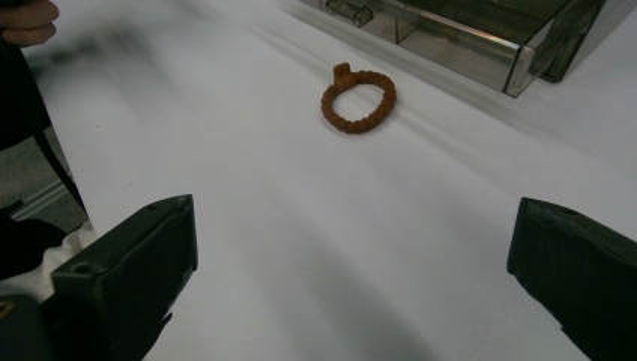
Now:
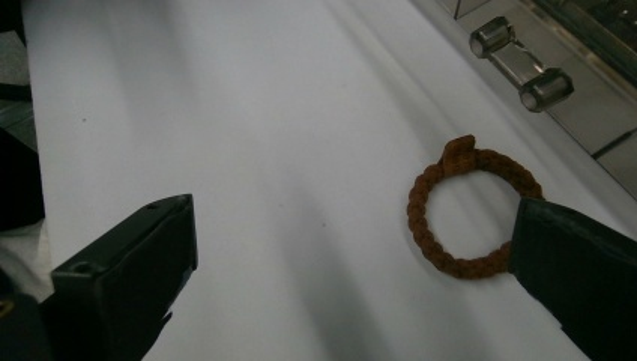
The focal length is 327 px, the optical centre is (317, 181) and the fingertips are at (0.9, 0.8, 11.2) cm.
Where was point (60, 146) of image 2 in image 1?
[82, 144]
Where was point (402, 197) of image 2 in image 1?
[319, 108]
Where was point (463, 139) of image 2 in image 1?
[342, 65]
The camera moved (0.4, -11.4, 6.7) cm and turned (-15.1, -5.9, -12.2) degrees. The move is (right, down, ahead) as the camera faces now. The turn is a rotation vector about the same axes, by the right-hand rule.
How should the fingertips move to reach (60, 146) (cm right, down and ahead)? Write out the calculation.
Match in image 1: (82, 144)
Lens distortion: small
Without the rotation = (82, 144) rotated by (15.1, 5.9, 12.2) degrees = (135, 10)
Shift in y = 10 - 146 = -136 px
Pixels from centre = 10 - 181 = -171 px
Depth = (focal length * move down - pixels from centre * move ahead) / shift = (327 * (-11.4) - (-171) * 6.7) / (-136) = (-3727.8 - (-1145.7)) / (-136) = -2582.1 / (-136) = 19.0 cm
Right of the camera ~ -15.1 cm
Down from the camera ~ -2.0 cm
From the fingertips = (right, down, depth) - fingertips = (-15.1, -2.0, 19.0) - (0.9, 0.8, 11.2) = (-16.0, -2.8, 7.8) cm
If I closed now, would that point be between the fingertips? no
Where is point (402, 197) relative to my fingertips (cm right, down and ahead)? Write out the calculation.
Match in image 1: (319, 108)
Lens distortion: small
Without the rotation = (319, 108) rotated by (15.1, 5.9, 12.2) degrees = (382, 15)
Shift in y = 15 - 197 = -182 px
Pixels from centre = 15 - 181 = -166 px
Depth = (focal length * move down - pixels from centre * move ahead) / shift = (327 * (-11.4) - (-166) * 6.7) / (-182) = (-3727.8 - (-1112.2)) / (-182) = -2615.6 / (-182) = 14.4 cm
Right of the camera = (x - centre x) * depth / focal length = (402 - 317) * 14.4 / 327 = 3.7 cm
Down from the camera = (y - centre y) * depth / focal length = (197 - 181) * 14.4 / 327 = 0.7 cm
From the fingertips = (right, down, depth) - fingertips = (3.7, 0.7, 14.4) - (0.9, 0.8, 11.2) = (2.8, -0.1, 3.2) cm
If I closed now, would that point be between the fingertips? no
